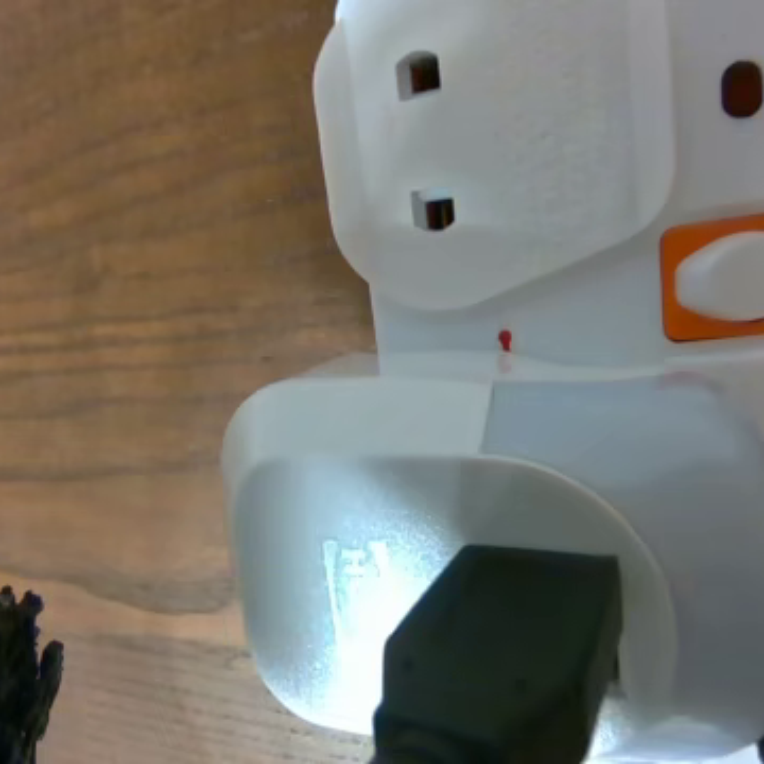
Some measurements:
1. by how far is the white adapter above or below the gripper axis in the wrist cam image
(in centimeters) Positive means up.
6.1
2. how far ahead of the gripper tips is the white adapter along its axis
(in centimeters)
2.4
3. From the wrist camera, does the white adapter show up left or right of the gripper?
right
